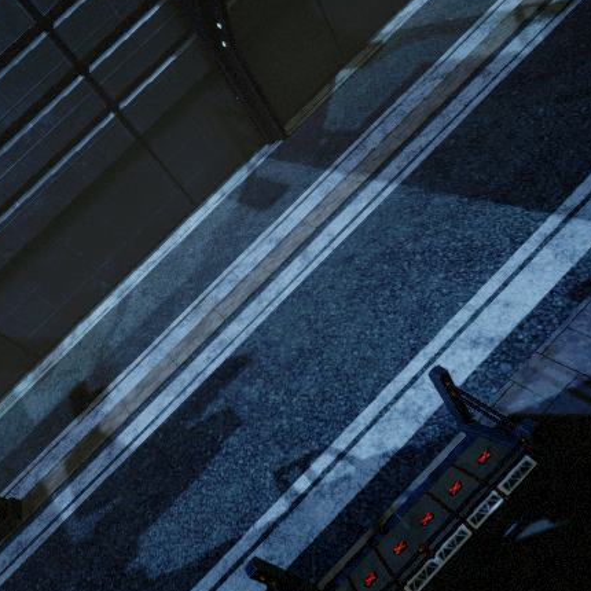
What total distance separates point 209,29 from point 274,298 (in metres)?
6.69

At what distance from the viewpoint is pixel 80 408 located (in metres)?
8.87

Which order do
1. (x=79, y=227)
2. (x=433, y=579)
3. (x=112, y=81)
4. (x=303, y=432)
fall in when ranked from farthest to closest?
1. (x=79, y=227)
2. (x=112, y=81)
3. (x=303, y=432)
4. (x=433, y=579)

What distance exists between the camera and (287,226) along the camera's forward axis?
9.32 m

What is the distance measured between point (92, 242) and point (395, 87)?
27.2 ft

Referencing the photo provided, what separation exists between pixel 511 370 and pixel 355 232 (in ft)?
12.6

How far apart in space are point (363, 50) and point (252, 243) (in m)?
7.54

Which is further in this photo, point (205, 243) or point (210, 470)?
point (205, 243)

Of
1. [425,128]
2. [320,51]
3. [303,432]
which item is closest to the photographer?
[303,432]

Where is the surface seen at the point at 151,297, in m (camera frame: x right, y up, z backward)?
(-3.48, -0.08, -10.44)

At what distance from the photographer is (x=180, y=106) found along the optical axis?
11432 millimetres

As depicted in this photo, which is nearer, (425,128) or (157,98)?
(425,128)

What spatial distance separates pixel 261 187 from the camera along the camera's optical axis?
11.2 m

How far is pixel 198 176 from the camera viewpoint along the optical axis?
40.2ft

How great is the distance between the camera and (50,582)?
6132 millimetres

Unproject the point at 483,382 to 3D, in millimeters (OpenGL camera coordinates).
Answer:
(2072, -992, -4950)

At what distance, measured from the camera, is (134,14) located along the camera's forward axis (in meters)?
10.2

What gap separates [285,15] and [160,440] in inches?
435

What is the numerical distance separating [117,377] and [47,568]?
3.65m

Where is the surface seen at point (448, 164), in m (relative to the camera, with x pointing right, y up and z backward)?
(2.57, 2.18, -7.89)

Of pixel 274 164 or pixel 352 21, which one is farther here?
pixel 352 21

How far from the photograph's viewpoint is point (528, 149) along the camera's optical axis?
23.3 ft

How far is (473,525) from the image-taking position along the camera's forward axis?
340cm
